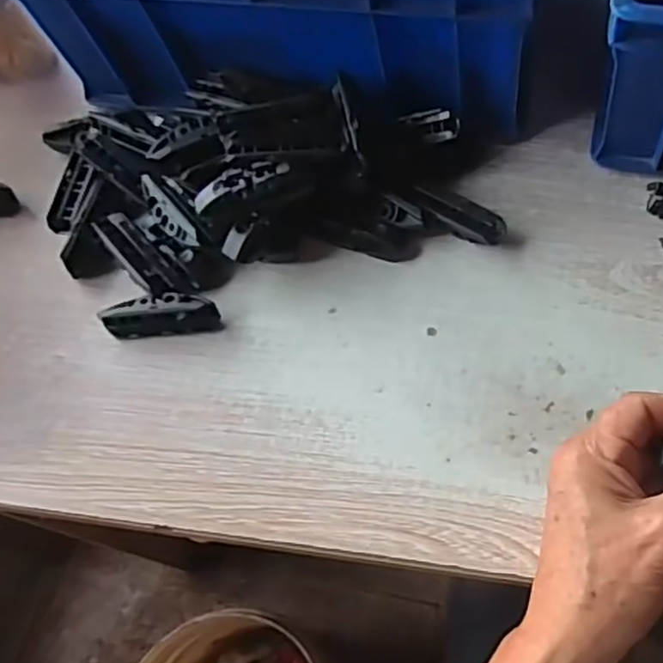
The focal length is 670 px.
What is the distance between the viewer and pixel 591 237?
418 mm

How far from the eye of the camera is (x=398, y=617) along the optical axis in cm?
103.4

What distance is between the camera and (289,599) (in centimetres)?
108.4

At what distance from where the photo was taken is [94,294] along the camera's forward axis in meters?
0.481

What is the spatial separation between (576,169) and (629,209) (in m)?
0.048

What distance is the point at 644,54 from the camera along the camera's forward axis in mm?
350

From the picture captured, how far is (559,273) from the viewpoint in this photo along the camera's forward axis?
412mm

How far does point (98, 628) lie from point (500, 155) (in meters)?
1.013

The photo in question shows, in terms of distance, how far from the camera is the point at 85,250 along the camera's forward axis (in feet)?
1.548

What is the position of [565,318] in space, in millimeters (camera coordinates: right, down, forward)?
(148, -8, 397)

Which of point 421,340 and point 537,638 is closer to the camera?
point 537,638

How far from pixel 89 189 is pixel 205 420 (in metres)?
0.185

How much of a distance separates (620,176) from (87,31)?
36.7cm

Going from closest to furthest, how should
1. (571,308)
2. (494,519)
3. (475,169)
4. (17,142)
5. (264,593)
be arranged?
(494,519) < (571,308) < (475,169) < (17,142) < (264,593)

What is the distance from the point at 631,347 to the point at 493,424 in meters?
0.098

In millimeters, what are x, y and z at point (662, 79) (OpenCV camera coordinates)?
(192, -145, 361)

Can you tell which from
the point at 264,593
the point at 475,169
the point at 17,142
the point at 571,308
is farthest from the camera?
the point at 264,593

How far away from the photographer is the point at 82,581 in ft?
3.786

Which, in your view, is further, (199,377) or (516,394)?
(199,377)

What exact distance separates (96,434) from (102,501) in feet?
0.146

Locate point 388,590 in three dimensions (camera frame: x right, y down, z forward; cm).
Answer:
(10.0, 41.4, 104.9)

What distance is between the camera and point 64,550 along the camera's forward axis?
116.6 centimetres
